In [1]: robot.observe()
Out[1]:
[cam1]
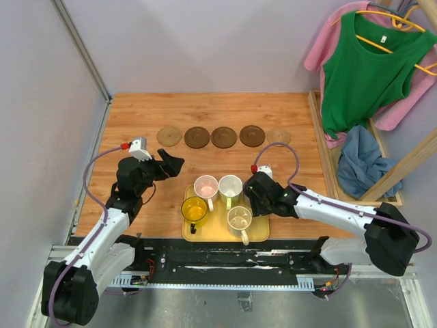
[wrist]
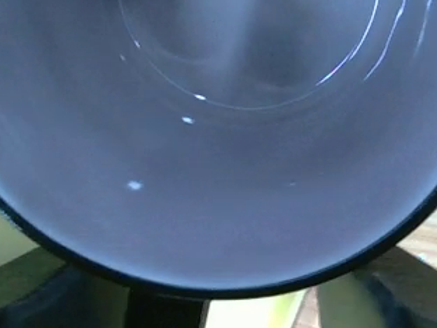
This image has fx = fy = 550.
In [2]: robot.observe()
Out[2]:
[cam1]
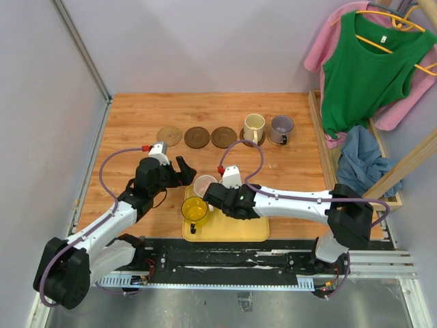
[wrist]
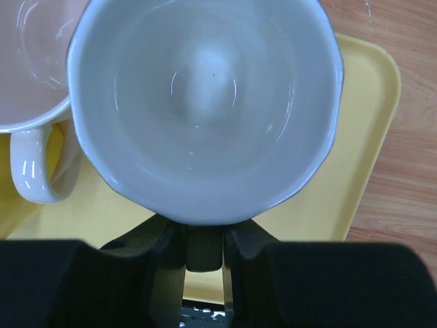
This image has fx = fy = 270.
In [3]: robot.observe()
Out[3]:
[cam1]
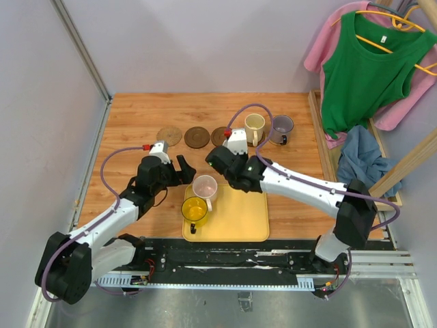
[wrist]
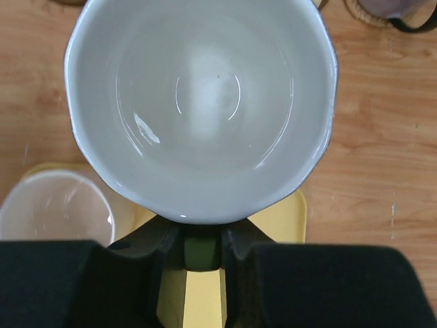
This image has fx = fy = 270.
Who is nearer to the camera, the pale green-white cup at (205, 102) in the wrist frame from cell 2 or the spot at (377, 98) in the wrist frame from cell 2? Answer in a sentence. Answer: Between the pale green-white cup at (205, 102) in the wrist frame from cell 2 and the spot at (377, 98) in the wrist frame from cell 2, the one more in the foreground is the pale green-white cup at (205, 102) in the wrist frame from cell 2.
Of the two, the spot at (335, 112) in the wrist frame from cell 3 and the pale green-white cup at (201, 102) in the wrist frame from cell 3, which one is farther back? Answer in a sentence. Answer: Comparing how far the spot at (335, 112) in the wrist frame from cell 3 and the pale green-white cup at (201, 102) in the wrist frame from cell 3 are from the camera, the farther is the spot at (335, 112) in the wrist frame from cell 3.
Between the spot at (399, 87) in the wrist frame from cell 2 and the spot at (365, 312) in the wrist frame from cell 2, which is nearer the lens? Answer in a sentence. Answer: Of the spot at (365, 312) in the wrist frame from cell 2 and the spot at (399, 87) in the wrist frame from cell 2, the lower depth value goes to the spot at (365, 312) in the wrist frame from cell 2.
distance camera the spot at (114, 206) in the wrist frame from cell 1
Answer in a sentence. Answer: The scene depth at the spot at (114, 206) in the wrist frame from cell 1 is 9.5 cm.
